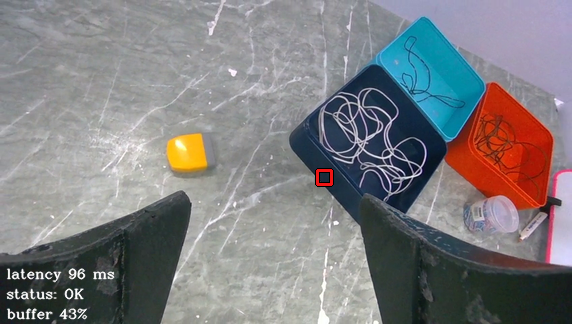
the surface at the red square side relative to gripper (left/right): Right.
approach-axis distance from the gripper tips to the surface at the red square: 6.3 in.
